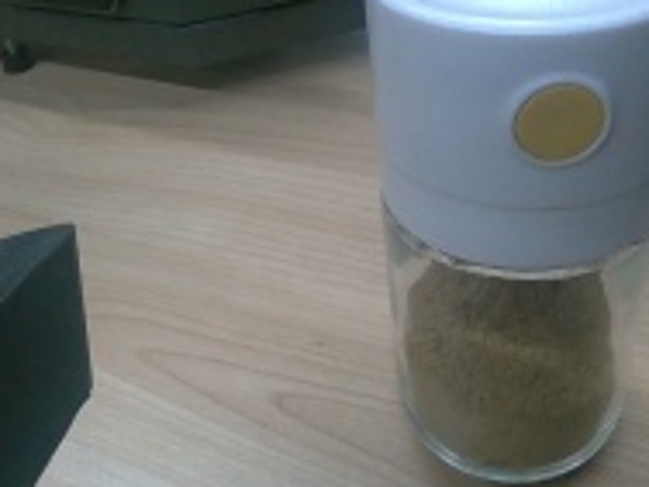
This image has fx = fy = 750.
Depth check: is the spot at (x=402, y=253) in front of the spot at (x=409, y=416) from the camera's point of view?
Yes
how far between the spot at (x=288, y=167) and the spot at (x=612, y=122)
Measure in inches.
9 inches
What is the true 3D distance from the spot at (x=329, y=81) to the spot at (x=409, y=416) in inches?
9 inches
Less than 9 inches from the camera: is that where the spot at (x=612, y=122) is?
Yes
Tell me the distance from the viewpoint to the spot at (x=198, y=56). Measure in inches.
15 inches
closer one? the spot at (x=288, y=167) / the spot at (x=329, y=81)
The spot at (x=288, y=167)
